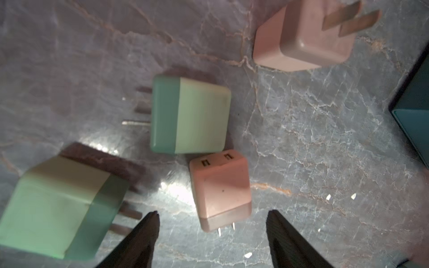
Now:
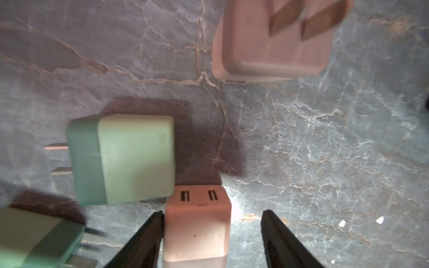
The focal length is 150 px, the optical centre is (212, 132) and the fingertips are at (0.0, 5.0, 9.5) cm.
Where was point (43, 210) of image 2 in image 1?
[92, 164]
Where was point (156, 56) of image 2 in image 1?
[212, 36]
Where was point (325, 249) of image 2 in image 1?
[315, 219]
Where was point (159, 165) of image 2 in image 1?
[219, 123]
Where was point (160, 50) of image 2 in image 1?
[215, 32]
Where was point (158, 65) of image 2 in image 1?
[212, 44]
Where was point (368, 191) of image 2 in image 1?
[348, 171]
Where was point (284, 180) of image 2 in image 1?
[292, 156]
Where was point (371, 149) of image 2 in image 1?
[352, 137]
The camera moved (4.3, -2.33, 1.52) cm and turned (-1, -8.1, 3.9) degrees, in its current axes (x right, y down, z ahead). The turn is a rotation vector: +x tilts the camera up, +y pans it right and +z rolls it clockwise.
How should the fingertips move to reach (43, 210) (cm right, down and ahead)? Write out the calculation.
In image 1: (92, 164)
Lens distortion: small
Without the rotation = (92, 164) rotated by (1, 8.1, -3.9) degrees = (126, 165)
Shift in x = 126 - 43 = 83 px
Pixels from centre = 126 - 212 = -86 px
Depth = (focal length · move right - pixels from centre · move ahead) / shift = (150 · 4.3 - (-86) · 1.52) / 83 = (645 - (-130.72)) / 83 = 775.72 / 83 = 9.3 cm
Right of the camera ≈ -10.5 cm
Down from the camera ≈ 4.6 cm
From the fingertips = (right, down, depth) - fingertips = (-10.5, 4.6, 9.3) - (0.0, 5.0, 9.5) = (-10.5, -0.4, -0.2) cm
Between the fingers? no
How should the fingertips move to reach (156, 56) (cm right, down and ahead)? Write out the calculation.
In image 1: (212, 36)
Lens distortion: small
Without the rotation = (212, 36) rotated by (1, 8.1, -3.9) degrees = (227, 31)
Shift in x = 227 - 156 = 71 px
Pixels from centre = 227 - 212 = 15 px
Depth = (focal length · move right - pixels from centre · move ahead) / shift = (150 · 4.3 - 15 · 1.52) / 71 = (645 - 22.8) / 71 = 622.2 / 71 = 8.8 cm
Right of the camera ≈ -3.3 cm
Down from the camera ≈ -4.2 cm
From the fingertips = (right, down, depth) - fingertips = (-3.3, -4.2, 8.8) - (0.0, 5.0, 9.5) = (-3.3, -9.2, -0.7) cm
Between the fingers? no
